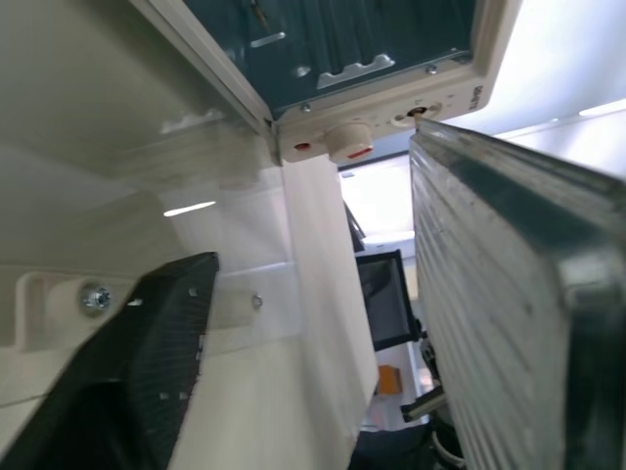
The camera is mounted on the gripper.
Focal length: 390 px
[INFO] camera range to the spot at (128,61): 7 in
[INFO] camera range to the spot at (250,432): 9 in
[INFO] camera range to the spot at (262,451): 9 in
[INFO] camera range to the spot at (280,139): 12 in
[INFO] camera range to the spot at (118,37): 7 in
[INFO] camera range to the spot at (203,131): 9 in
